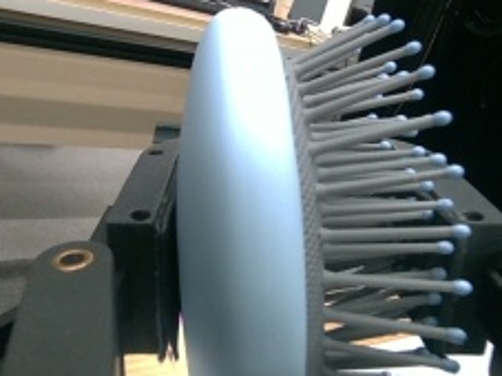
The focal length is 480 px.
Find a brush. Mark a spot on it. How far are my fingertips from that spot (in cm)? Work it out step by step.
Where the fingertips would meet: at (279, 178), depth ~ 11.2 cm
Brush: at (284, 304), depth ~ 6.7 cm
Ahead = object depth - fingertip depth = 6.7 - 11.2 = -4.5 cm
Right of the fingertips ~ -0.4 cm
Down from the fingertips ~ 1.5 cm
Total distance = sqrt(ahead**2 + right**2 + down**2) = sqrt((-4.5)**2 + (-0.4)**2 + 1.5**2) = 4.8 cm
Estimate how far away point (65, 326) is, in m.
0.06
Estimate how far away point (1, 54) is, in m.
1.14
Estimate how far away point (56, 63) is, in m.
1.21
